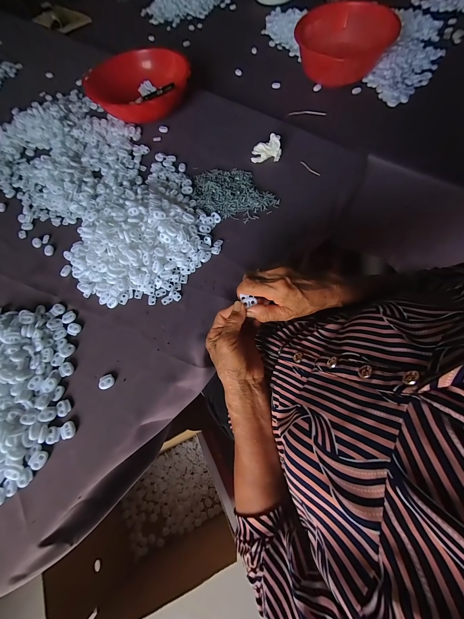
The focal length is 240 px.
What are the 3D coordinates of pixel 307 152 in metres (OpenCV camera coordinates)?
(0.164, -0.341, 0.522)

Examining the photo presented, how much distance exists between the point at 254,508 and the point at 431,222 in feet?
2.291

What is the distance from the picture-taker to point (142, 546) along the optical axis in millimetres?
696

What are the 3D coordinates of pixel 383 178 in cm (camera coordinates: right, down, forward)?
(34.3, -29.7, 54.6)

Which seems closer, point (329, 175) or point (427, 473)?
point (427, 473)

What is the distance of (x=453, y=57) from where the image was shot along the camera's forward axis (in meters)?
0.645

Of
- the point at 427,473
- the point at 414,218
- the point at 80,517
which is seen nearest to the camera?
the point at 427,473

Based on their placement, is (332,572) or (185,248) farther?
(185,248)

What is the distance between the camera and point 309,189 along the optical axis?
0.508 metres

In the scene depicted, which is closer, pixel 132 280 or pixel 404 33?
pixel 132 280

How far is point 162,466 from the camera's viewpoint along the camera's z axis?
0.762 m

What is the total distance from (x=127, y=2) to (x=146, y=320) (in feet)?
4.678

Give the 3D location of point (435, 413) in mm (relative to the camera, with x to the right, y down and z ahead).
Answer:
(124, 63, 146)

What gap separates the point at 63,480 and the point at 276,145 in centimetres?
67.7

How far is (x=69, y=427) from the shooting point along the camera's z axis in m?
0.336

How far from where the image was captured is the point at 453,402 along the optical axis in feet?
0.460

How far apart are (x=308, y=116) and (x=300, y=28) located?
23.1 cm

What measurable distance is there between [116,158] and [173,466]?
87.0cm

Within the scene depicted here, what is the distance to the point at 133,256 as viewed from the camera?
40.9cm

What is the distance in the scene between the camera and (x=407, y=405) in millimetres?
161

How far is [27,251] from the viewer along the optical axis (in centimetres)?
46.6

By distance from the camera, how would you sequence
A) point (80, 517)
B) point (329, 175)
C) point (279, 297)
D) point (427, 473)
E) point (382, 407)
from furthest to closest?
point (329, 175) > point (80, 517) > point (279, 297) > point (382, 407) > point (427, 473)
